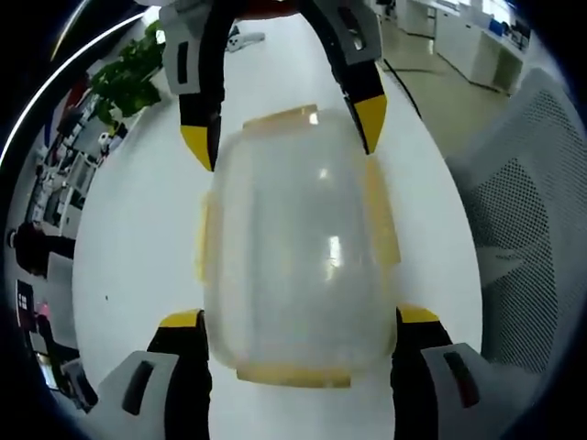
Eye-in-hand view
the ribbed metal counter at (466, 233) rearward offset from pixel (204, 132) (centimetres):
Not in view
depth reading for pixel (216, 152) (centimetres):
14
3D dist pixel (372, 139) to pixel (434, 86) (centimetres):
194
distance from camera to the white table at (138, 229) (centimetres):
25
